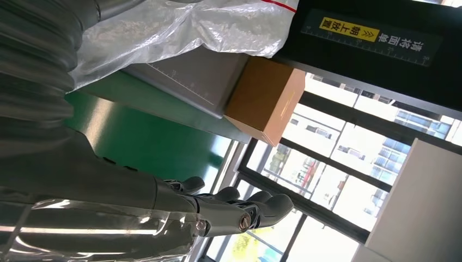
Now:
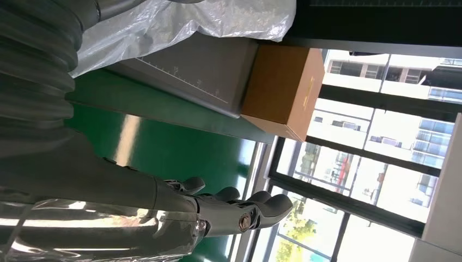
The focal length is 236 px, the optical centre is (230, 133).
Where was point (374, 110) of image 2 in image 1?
[345, 123]
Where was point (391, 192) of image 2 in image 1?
[348, 200]
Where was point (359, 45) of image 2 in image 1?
[336, 76]
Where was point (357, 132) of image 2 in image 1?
[328, 140]
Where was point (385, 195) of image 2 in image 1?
[342, 202]
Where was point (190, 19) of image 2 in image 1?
[197, 37]
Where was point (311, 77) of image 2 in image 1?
[292, 91]
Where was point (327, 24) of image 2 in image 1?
[312, 51]
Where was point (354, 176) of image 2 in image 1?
[318, 180]
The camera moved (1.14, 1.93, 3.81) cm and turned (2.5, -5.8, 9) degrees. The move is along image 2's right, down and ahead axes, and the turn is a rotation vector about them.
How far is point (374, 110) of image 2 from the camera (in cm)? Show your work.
In image 1: (345, 123)
Lens distortion: small
Corrected for the turn = (345, 123) rotated by (-2.5, 5.8, -9) degrees = (373, 112)
Shift in y = 112 − 110 = 2 px, too small to triangulate
Depth by eye ≈ 288.6 cm
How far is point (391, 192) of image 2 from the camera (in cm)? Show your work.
In image 1: (348, 200)
Lens distortion: small
Corrected for the turn = (348, 200) rotated by (-2.5, 5.8, -9) degrees = (392, 193)
Shift in x = 392 − 391 = 1 px, too small to triangulate
Depth by eye ≈ 264.5 cm
